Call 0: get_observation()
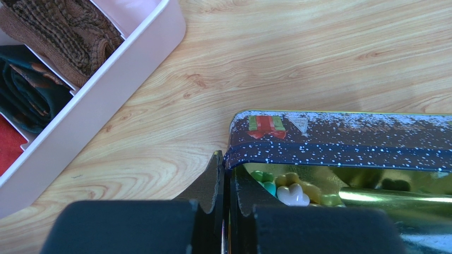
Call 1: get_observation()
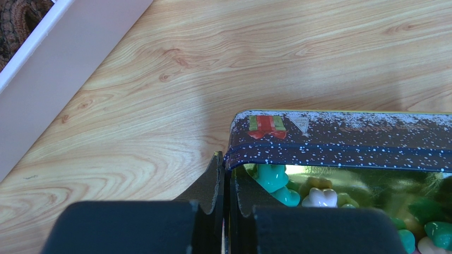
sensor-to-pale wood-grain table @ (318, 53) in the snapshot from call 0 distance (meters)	0.242
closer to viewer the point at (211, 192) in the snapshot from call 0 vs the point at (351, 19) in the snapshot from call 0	point at (211, 192) in the snapshot from call 0
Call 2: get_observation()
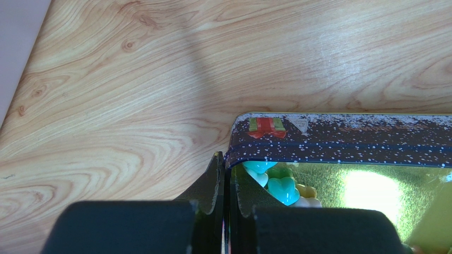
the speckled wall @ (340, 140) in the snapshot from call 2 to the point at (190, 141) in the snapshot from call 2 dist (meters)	0.097
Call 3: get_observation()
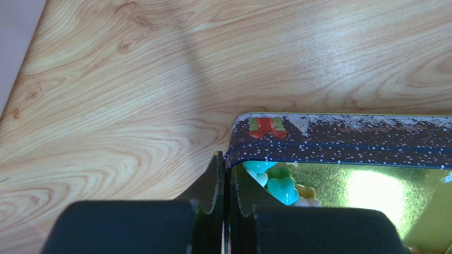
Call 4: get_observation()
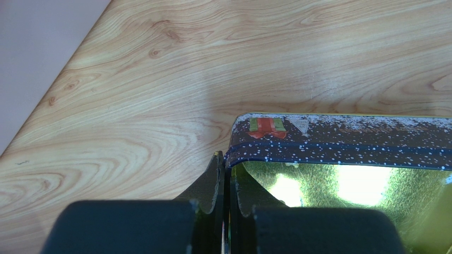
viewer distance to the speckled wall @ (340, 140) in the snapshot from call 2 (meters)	0.112
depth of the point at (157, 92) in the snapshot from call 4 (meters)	0.181
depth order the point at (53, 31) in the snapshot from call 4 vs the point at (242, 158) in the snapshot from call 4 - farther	point at (53, 31) in the snapshot from call 4
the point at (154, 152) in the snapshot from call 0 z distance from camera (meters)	0.254
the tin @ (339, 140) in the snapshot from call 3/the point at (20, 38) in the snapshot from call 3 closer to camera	tin @ (339, 140) in the snapshot from call 3
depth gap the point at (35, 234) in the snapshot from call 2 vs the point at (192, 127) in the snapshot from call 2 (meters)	0.054
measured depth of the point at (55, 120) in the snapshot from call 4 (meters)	0.190
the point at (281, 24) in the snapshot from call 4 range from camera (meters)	0.164
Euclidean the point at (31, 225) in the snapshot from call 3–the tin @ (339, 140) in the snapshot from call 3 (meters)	0.263
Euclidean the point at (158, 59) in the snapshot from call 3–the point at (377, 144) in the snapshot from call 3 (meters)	0.128
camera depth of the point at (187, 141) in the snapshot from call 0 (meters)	0.251
